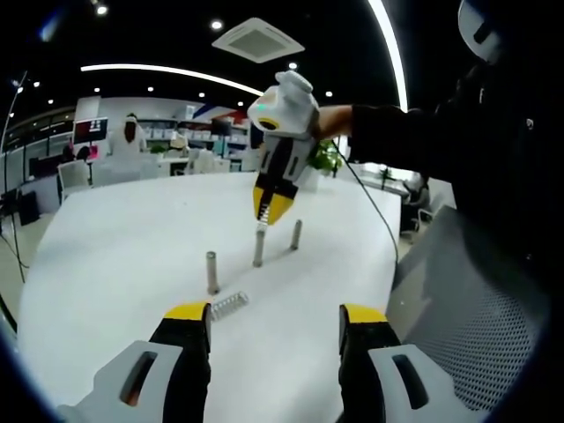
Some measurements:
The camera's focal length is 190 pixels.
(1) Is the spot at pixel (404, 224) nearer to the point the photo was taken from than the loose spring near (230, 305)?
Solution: no
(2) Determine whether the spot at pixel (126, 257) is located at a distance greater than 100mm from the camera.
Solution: yes
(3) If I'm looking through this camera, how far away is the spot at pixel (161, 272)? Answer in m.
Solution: The spot at pixel (161, 272) sits about 0.231m away.
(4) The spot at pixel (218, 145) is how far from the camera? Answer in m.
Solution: 4.041m, roughly.
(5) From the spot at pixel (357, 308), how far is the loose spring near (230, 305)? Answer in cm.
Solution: It's about 15.6cm.
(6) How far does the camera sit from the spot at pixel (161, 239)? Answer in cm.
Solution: 32.0cm from the camera.
